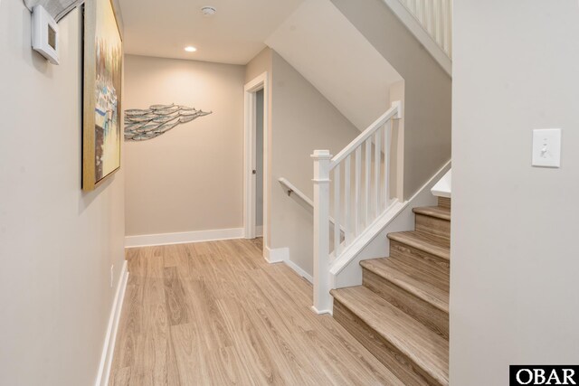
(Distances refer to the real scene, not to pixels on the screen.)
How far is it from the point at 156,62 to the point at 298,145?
6.79 feet

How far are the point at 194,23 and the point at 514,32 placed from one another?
9.54ft

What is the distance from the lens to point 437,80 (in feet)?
9.80

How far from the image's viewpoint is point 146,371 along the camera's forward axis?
6.64 ft

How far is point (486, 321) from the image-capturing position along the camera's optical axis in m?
1.39

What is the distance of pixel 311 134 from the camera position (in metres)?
4.14

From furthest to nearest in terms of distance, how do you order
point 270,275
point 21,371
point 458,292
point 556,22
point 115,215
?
point 270,275, point 115,215, point 458,292, point 556,22, point 21,371

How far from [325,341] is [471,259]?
1.20 meters

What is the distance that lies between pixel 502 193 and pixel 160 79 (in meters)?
4.26

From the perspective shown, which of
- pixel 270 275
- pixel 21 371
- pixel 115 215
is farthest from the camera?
pixel 270 275

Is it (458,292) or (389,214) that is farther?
(389,214)

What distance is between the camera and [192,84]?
4.74 m

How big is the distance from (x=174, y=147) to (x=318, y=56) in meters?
2.24

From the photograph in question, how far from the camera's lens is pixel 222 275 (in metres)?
3.58

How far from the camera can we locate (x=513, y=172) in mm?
1263

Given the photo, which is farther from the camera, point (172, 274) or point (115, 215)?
point (172, 274)

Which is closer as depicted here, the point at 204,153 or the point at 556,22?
the point at 556,22

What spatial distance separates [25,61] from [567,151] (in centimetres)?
143

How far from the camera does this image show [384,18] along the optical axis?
283 centimetres

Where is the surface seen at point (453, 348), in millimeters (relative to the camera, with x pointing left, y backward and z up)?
(-682, -1565, -646)

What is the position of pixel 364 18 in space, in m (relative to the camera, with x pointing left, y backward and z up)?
(-0.55, -2.79, 1.29)

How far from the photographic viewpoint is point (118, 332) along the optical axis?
2.43 meters

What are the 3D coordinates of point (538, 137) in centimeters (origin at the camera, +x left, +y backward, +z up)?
(-77, -116, 17)
